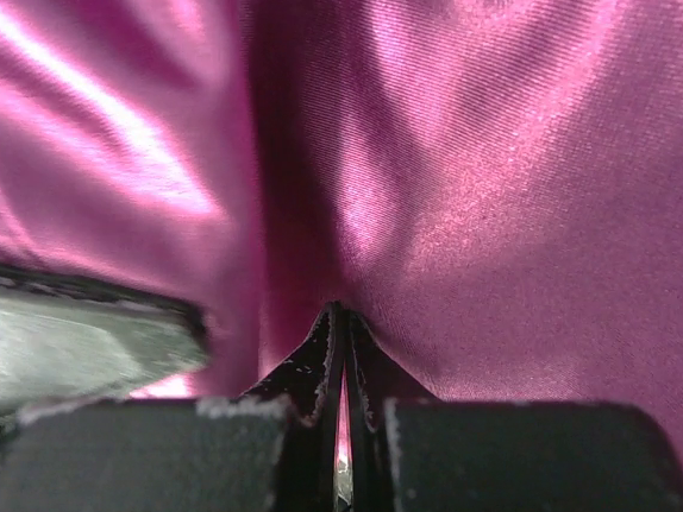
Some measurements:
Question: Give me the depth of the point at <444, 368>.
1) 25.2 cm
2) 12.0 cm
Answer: 2)

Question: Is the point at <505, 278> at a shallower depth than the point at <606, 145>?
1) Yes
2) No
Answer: 2)

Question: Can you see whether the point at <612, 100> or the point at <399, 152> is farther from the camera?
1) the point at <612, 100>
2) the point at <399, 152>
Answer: 2)

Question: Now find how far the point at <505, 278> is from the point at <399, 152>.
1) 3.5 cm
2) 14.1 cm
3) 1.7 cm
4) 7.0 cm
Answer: 1)

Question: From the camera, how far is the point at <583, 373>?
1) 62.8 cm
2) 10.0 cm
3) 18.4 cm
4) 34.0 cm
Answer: 2)

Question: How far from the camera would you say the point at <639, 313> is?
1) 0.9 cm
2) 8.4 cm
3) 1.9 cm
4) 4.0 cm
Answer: 2)

